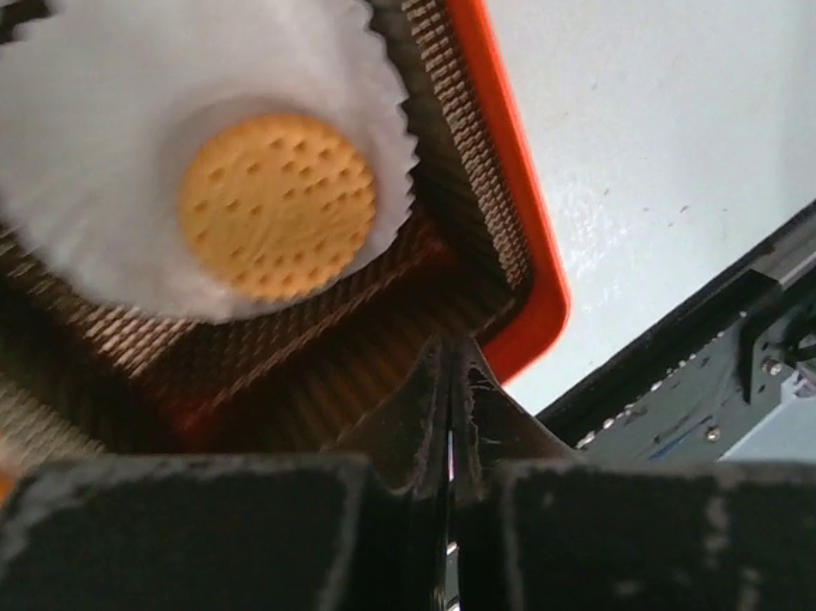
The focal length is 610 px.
To keep a napkin apart from the orange cookie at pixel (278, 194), which side of the photo, right or left, should it be placed on? Answer: right
If I add a logo on one half, which half makes it overlap the orange cookie, right or left? Answer: left
If you kept only the pixel columns with index below width / 2, would the paper cup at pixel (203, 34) still be visible? Answer: yes
